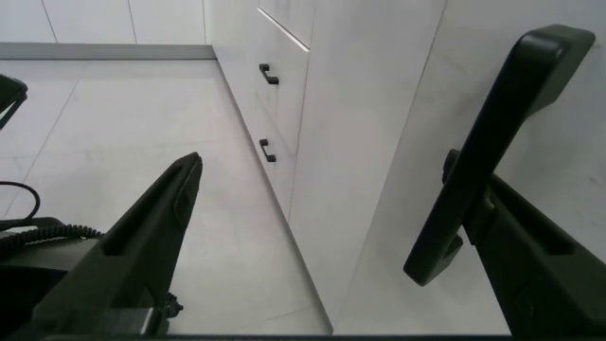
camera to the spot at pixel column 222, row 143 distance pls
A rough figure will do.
119 cm
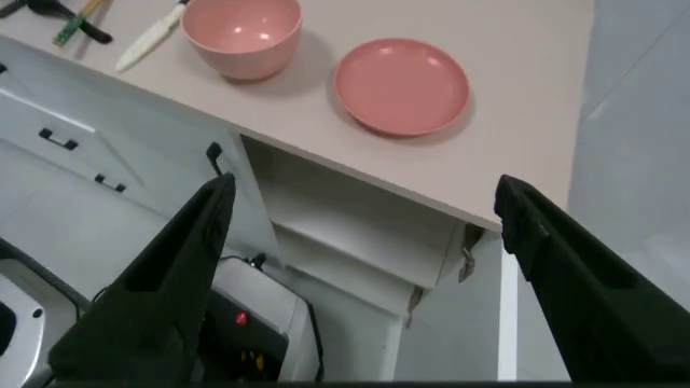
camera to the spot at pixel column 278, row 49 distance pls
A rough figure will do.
40 cm
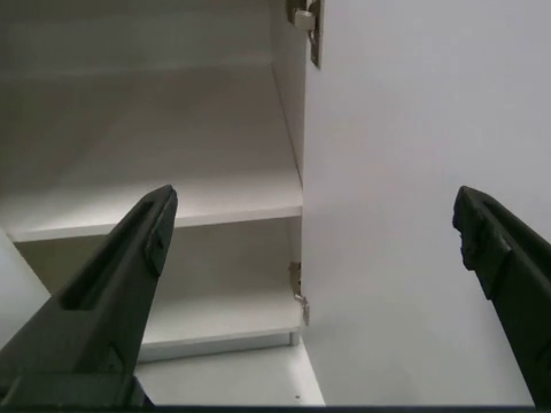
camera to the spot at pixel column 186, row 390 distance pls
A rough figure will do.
70 cm
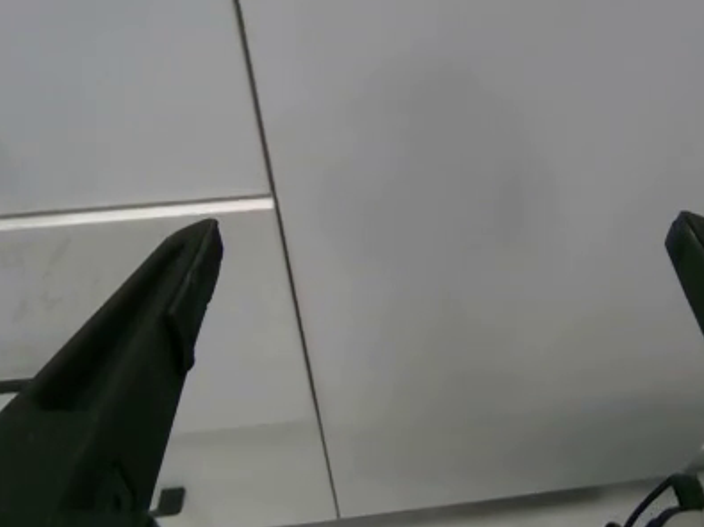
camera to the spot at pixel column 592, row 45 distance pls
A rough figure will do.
28 cm
